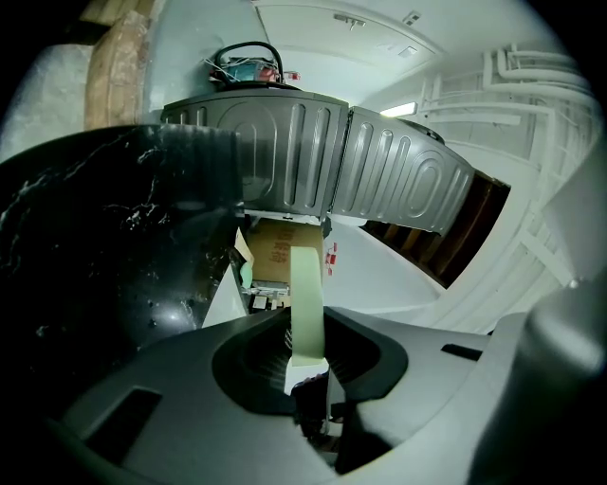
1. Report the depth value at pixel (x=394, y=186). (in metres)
0.608
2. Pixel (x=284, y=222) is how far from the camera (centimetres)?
106.1
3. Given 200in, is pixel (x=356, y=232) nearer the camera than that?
Yes
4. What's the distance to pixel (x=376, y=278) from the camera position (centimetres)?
152.1
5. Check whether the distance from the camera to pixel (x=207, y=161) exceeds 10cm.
Yes
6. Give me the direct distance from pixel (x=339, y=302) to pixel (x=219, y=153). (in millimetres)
1361
